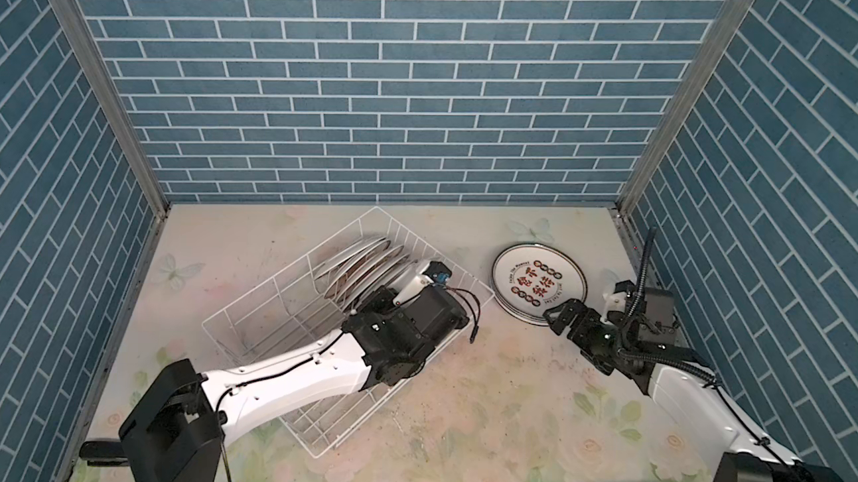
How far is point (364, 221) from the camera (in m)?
1.071
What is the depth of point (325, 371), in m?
0.519
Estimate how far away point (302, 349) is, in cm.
53.3
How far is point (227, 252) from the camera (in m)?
1.137
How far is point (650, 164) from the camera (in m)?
1.157
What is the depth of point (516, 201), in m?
1.275
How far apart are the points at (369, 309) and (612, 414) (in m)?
0.525
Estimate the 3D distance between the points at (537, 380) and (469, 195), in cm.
50.8
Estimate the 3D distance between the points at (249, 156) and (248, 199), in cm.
13.8
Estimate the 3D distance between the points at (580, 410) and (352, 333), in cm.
56.4
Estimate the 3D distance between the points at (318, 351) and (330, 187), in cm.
74.9
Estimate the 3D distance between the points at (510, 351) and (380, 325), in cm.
48.0
